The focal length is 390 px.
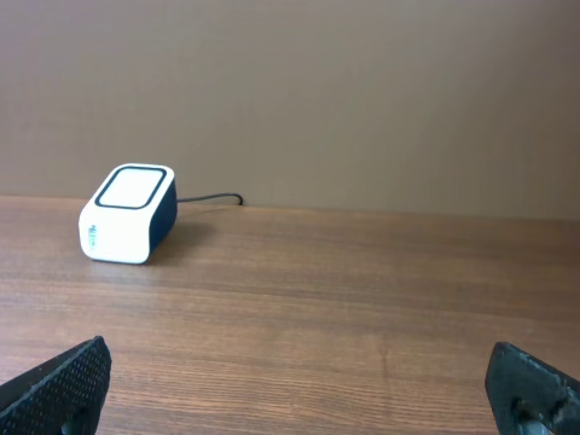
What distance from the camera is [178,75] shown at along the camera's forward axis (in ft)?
1.848

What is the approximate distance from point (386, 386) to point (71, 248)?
0.419 m

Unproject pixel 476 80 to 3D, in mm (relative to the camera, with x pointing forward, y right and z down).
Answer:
(538, 261, -192)

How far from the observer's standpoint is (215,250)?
0.512m

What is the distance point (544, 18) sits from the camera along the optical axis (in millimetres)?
500

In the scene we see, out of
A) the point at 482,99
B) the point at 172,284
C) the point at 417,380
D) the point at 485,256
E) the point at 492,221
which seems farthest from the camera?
the point at 492,221

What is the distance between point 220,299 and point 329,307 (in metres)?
0.115

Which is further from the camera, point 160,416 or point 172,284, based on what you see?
point 172,284

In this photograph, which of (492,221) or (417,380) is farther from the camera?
(492,221)

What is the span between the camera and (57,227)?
1.845ft

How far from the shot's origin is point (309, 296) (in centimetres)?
42.5

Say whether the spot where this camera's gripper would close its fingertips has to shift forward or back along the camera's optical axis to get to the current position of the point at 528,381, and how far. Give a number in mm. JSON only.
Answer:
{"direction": "back", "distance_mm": 18}

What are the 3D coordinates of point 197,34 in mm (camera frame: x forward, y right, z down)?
(537, -126, -251)

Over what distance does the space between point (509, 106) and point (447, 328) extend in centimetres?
35.3

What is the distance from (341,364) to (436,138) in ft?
1.258

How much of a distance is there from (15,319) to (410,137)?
534 millimetres

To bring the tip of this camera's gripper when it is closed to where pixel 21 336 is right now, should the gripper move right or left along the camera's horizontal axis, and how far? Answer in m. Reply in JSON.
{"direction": "left", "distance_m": 0.249}

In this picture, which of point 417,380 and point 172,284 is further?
point 172,284

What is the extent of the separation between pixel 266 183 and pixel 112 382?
1.238 ft

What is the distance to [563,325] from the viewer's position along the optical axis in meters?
0.388

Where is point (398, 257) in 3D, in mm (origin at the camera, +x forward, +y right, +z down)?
(503, 140, 52)

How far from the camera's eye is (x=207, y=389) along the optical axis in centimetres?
31.1

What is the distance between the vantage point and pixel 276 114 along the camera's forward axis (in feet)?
1.896

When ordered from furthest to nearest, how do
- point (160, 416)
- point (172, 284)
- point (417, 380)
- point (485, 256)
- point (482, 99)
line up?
point (482, 99)
point (485, 256)
point (172, 284)
point (417, 380)
point (160, 416)

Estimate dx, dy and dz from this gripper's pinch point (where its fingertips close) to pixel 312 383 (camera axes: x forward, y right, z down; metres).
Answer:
(0.224, 0.017, 0.101)

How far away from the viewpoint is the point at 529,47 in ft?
1.690

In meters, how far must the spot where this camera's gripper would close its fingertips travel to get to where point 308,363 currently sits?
0.260
